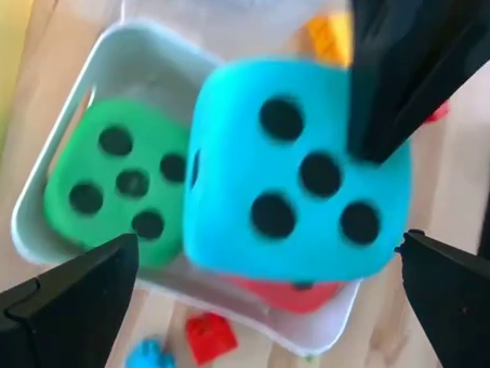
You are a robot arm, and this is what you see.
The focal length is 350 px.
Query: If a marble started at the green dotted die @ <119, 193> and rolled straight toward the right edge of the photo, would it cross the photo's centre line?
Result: yes
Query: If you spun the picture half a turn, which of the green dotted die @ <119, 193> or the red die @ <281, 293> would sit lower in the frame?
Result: the green dotted die
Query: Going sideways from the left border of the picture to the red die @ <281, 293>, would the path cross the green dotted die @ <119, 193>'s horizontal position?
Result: yes
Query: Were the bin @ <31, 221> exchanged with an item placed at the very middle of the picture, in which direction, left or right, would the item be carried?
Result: left
